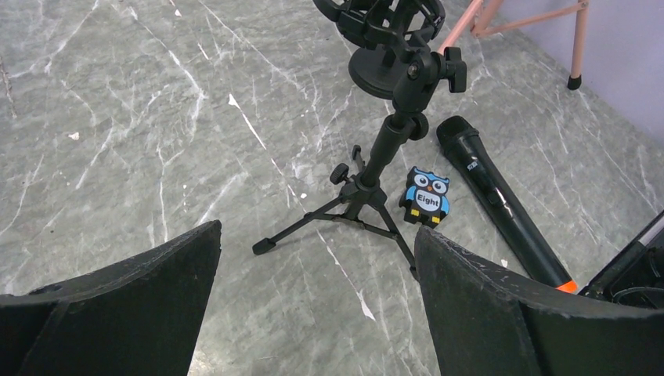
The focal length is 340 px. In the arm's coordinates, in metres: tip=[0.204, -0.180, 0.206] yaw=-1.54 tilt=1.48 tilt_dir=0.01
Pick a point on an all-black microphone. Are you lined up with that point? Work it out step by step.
All-black microphone: pixel (462, 145)
Where the gripper would land, going straight down: (280, 324)
Gap right in the picture: about 0.204 m
Gap up in the picture: about 0.216 m
Picture right, in the arm's axes = (cos(yaw), sin(yaw)) = (cos(-1.54), sin(-1.54)) = (0.031, -1.000)
Picture up, in the arm's axes = (-sin(yaw), cos(yaw)) = (1.000, 0.031)
Move = gap right * picture right + gap up * picture up = 0.204 * (0.031, -1.000) + 0.216 * (1.000, 0.031) = (0.222, -0.197) m
Target = tip + move = (0.204, -0.180) + (0.222, -0.197) = (0.426, -0.377) m
Length of the move = sqrt(0.222^2 + (-0.197)^2) = 0.297 m
Lined up (within 0.02 m)? 0.297 >= 0.02, so no
